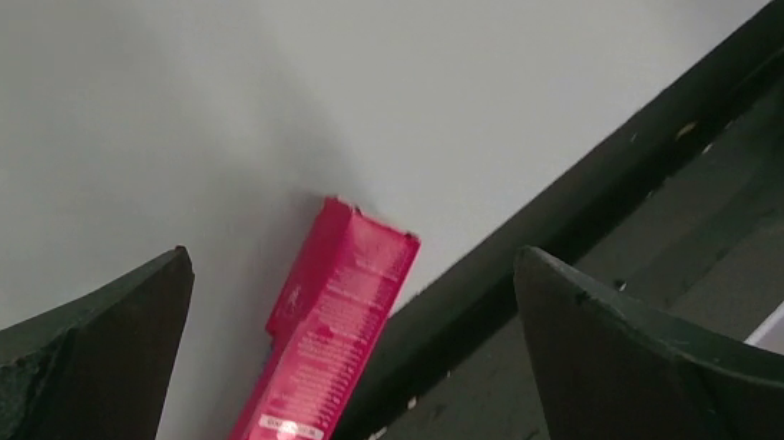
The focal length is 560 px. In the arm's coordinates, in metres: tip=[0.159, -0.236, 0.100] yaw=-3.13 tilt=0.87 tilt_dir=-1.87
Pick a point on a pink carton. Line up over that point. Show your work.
Pink carton: at (338, 295)
Spot straight below the gripper: (278, 225)
Gap right in the picture ≈ 0.015 m
Gap up in the picture ≈ -0.023 m
Picture right, in the arm's axes = (cos(yaw), sin(yaw)) = (cos(-3.13), sin(-3.13)) = (-1.000, -0.012)
Picture up, in the arm's axes = (-sin(yaw), cos(yaw)) = (0.012, -1.000)
Move = gap right × picture right + gap up × picture up = 0.015 × (-1.000, -0.012) + (-0.023) × (0.012, -1.000) = (-0.015, 0.023) m
Goal = tip + move = (0.159, -0.236) + (-0.015, 0.023) = (0.144, -0.213) m
Distance to move = √((-0.015)² + 0.023²) = 0.027 m
Lined up before moving (within 0.02 m)? 0.027 ≥ 0.02, so no
